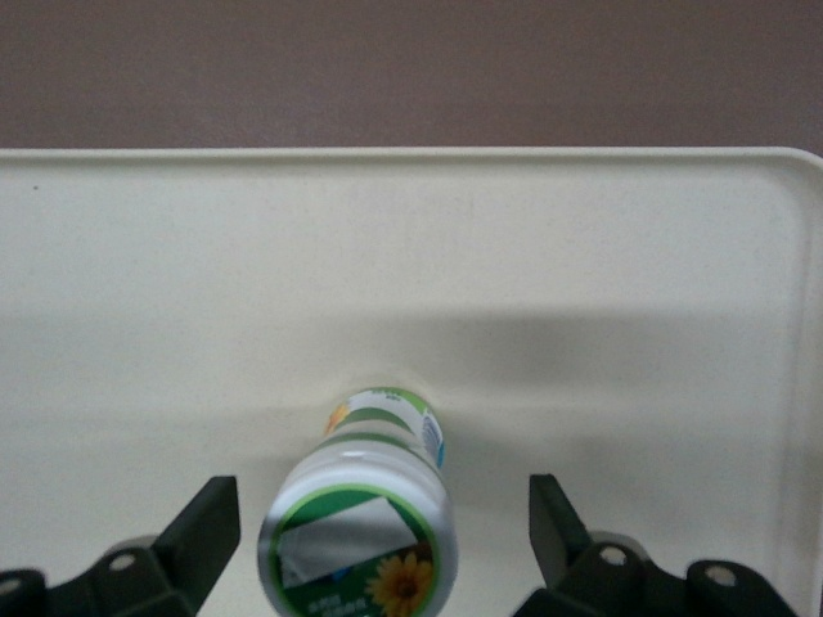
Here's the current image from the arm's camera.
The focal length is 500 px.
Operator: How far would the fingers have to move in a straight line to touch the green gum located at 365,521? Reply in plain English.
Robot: Looks like 2.5 centimetres.
